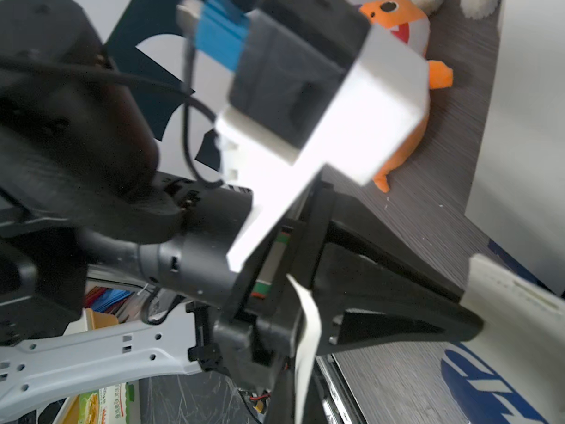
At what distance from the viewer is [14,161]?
0.100 m

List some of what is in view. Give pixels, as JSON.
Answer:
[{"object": "thin strip", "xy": [308, 338]}]

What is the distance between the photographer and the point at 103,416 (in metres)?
0.571

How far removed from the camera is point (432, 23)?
1.438 ft

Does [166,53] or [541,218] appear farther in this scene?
[166,53]

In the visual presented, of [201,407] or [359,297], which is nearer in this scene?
[359,297]

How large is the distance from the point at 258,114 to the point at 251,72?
0.010m

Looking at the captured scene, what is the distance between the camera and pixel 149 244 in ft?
0.509

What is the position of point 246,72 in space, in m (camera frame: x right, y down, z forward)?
(-0.009, -0.034, 0.081)

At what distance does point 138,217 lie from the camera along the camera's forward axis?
132mm

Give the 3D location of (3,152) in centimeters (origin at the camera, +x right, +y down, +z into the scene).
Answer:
(-8.1, -1.6, 9.8)

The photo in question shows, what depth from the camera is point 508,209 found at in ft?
0.529

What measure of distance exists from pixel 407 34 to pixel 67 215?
395 millimetres

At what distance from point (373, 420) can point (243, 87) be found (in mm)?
374

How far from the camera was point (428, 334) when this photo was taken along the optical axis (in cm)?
13.9

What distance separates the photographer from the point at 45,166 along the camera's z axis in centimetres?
10.4

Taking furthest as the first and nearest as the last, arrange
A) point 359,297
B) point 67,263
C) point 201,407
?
point 201,407
point 67,263
point 359,297

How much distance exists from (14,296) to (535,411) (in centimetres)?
24.0
